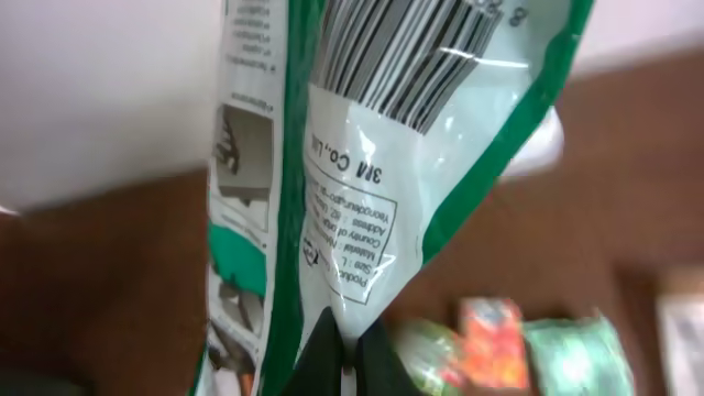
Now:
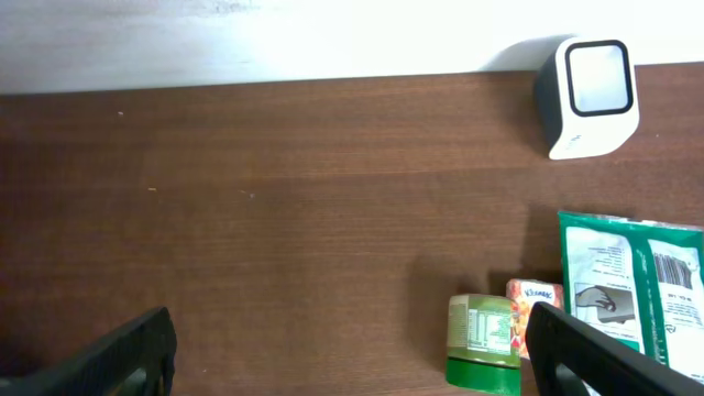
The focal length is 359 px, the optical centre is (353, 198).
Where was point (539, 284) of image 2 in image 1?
[484, 303]
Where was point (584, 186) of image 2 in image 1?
[529, 198]
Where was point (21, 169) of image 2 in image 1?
[39, 269]
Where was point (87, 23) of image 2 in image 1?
[76, 143]
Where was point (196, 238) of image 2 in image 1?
[171, 306]
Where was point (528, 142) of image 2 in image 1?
hidden
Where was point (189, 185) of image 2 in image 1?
[167, 260]
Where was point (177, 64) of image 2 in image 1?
[153, 159]
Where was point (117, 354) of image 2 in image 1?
on the gripper
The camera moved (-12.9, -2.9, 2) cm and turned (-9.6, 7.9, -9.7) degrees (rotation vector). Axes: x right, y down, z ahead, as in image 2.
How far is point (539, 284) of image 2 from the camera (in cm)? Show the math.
In image 1: (484, 303)
Lens distortion: small
With the camera's turn undone = (484, 303) rotated by (9.6, -7.9, 9.7) degrees = (414, 253)
Disparity in x = 414 − 539 = -125 px
Pixels from centre = 414 − 353 = 61 px
Depth = (focal length × move right − pixels from centre × move ahead) / disparity = (359 × (-12.9) − 61 × 2) / (-125) = (-4631.1 − 122) / (-125) = -4753.1 / (-125) = 38.0 cm
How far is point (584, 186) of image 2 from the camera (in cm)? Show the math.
In image 1: (529, 198)
Lens distortion: small
With the camera's turn undone = (529, 198) rotated by (9.6, -7.9, 9.7) degrees = (475, 164)
Disparity in x = 475 − 584 = -109 px
Pixels from centre = 475 − 353 = 122 px
Depth = (focal length × move right − pixels from centre × move ahead) / disparity = (359 × (-12.9) − 122 × 2) / (-109) = (-4631.1 − 244) / (-109) = -4875.1 / (-109) = 44.7 cm
